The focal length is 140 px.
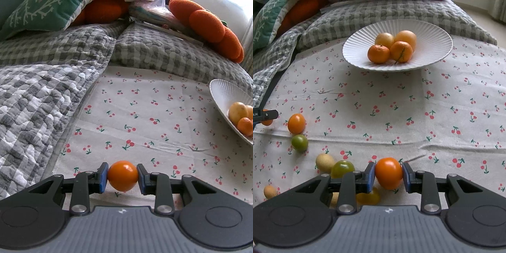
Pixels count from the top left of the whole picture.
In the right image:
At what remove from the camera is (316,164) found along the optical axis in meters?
0.178

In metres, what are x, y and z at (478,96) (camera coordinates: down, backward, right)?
(-0.054, -0.203, 0.169)

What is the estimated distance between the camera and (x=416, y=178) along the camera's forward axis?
100 mm

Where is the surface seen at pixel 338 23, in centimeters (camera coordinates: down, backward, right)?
(-29.7, -32.9, -12.5)

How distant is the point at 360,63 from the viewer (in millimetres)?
227

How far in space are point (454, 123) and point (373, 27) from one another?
0.281 meters

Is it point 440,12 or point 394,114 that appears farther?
point 440,12

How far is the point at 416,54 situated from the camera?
24.7cm

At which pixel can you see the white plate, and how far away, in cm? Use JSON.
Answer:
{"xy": [438, 36], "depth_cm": 23.8}

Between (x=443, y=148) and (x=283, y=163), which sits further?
(x=283, y=163)

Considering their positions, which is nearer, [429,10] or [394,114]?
[394,114]

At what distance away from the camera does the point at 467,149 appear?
0.548ft

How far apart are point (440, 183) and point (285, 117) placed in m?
0.301

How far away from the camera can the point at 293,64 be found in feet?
1.175

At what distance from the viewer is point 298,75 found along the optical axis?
319 millimetres

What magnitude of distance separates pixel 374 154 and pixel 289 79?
1.042ft

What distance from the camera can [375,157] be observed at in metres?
0.185

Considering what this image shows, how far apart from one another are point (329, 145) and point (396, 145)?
9.9 centimetres
